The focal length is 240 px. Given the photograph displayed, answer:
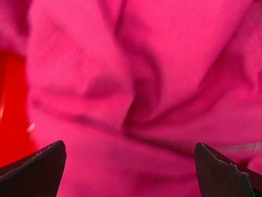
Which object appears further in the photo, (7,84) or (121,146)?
(7,84)

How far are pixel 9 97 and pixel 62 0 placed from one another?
0.572ft

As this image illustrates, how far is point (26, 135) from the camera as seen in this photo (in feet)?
0.981

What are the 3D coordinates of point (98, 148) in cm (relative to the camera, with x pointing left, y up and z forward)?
(2.9, -4.5, 21.3)

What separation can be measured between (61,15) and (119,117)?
0.300ft

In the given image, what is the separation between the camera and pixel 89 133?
0.211 meters

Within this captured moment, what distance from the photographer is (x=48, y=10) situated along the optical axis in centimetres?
20.0

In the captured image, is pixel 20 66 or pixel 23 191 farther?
pixel 20 66

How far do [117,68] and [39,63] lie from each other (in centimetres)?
7.7

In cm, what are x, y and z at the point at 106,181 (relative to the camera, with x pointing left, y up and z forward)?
(2.3, -7.7, 22.0)

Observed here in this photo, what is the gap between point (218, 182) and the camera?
10.1 cm

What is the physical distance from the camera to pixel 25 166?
10.0cm

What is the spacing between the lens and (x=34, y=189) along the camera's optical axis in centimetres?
10.5

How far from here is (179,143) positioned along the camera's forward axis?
21.5 cm

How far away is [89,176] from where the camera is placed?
0.721 feet

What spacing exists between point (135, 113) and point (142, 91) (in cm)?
2.2

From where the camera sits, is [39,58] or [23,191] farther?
[39,58]

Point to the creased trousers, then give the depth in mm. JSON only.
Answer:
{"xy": [151, 93], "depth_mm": 214}
